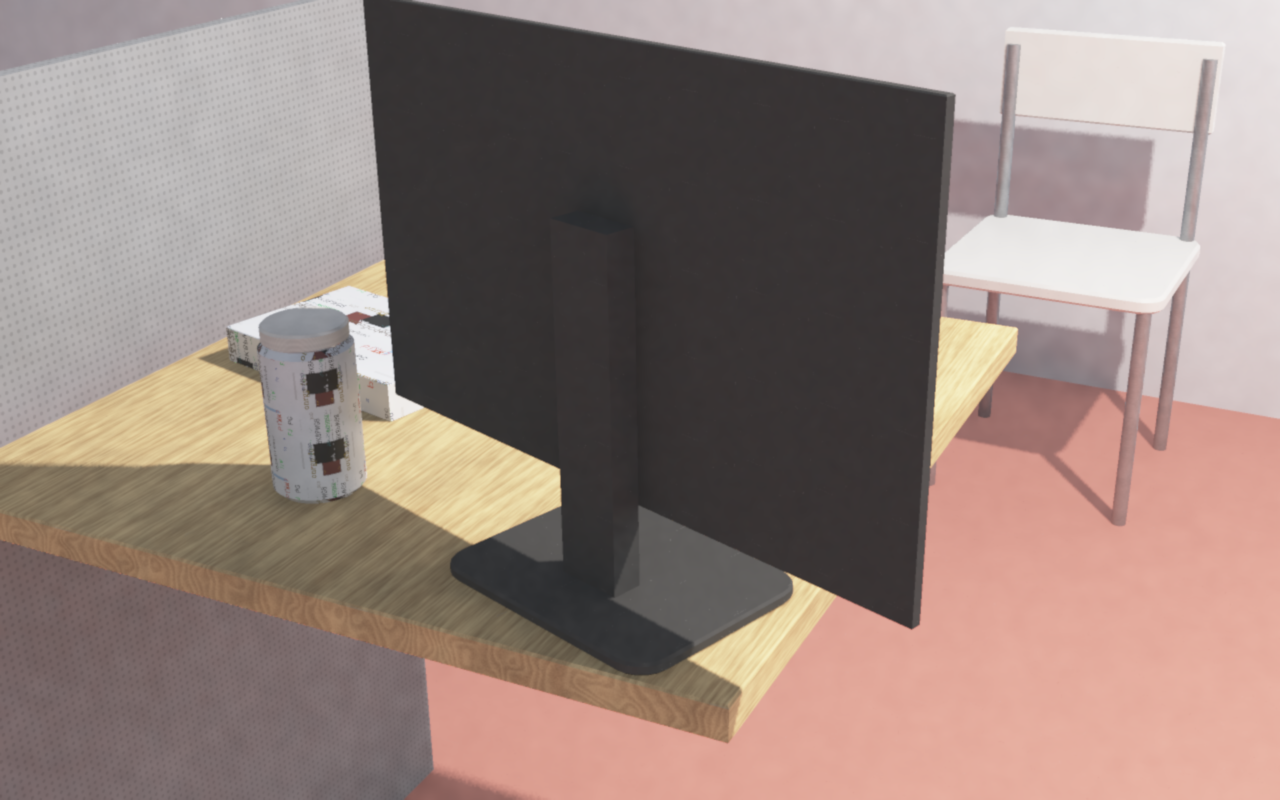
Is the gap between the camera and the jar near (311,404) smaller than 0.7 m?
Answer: No
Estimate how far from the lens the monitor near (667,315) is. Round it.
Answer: ~1.0 m
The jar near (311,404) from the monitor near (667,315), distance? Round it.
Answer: ~0.4 m
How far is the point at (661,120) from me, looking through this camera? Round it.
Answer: ~1.0 m
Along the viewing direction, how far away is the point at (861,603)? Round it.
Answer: ~1.0 m
